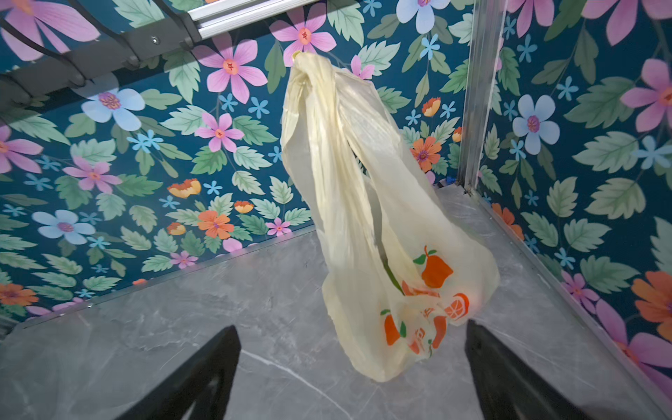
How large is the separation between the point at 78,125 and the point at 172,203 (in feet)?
0.570

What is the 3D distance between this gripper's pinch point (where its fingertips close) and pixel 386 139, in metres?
0.123

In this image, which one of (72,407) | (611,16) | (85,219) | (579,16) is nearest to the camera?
(611,16)

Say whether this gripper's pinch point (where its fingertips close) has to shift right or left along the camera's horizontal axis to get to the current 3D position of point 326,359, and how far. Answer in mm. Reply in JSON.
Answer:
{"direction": "left", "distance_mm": 38}

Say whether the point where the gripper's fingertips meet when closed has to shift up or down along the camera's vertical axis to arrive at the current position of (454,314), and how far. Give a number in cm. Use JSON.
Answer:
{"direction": "down", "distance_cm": 8.5}

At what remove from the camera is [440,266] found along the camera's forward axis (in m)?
0.264

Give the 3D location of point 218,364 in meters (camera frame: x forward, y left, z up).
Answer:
(0.080, 0.045, -0.052)

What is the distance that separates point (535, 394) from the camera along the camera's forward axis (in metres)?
0.062

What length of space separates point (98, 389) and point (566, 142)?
83.9 cm

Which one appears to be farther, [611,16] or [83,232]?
[83,232]

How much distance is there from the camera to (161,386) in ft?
0.205

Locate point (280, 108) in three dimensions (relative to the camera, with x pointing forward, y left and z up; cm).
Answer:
(41.6, 12.5, 15.6)

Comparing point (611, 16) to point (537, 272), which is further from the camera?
point (537, 272)

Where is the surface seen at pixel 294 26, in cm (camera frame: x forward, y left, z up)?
(34.9, 8.4, 24.6)

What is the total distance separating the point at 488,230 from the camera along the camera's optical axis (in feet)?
1.470

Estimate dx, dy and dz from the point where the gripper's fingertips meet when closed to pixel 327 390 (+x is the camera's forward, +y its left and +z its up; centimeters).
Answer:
(24.1, 3.4, -19.9)

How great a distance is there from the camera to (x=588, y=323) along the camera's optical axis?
358mm

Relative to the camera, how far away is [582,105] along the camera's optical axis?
29.1 centimetres

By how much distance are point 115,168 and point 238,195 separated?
205 millimetres

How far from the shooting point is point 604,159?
0.935 feet

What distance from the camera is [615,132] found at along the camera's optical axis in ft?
0.872

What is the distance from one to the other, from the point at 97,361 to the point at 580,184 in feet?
2.838

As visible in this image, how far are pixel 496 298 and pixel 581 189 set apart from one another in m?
0.185

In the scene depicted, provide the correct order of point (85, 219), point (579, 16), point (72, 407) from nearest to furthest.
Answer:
point (579, 16)
point (72, 407)
point (85, 219)

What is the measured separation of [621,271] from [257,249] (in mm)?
637

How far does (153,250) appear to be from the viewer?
0.545 metres

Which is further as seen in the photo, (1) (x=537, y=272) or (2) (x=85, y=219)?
(2) (x=85, y=219)
